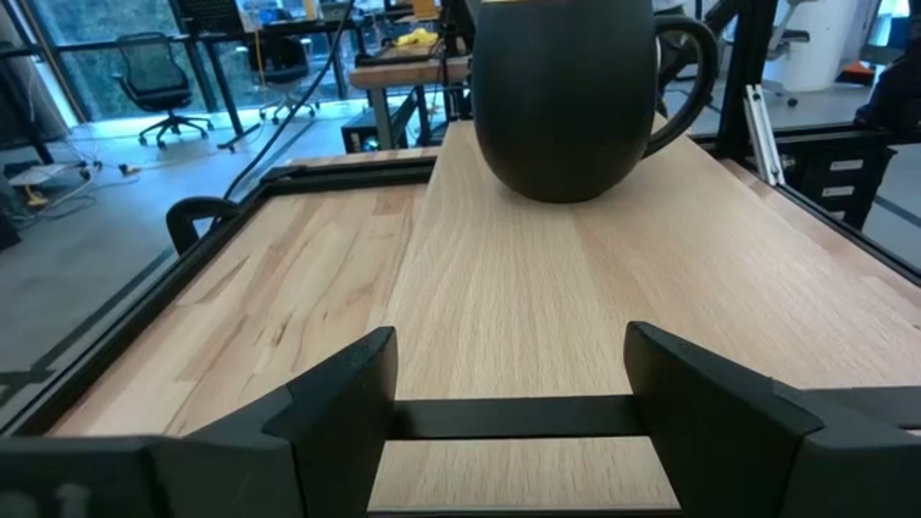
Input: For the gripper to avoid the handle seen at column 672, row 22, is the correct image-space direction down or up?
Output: Down.
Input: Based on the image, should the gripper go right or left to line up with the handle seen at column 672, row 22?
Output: Right.
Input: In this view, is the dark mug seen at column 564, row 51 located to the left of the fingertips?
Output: No.
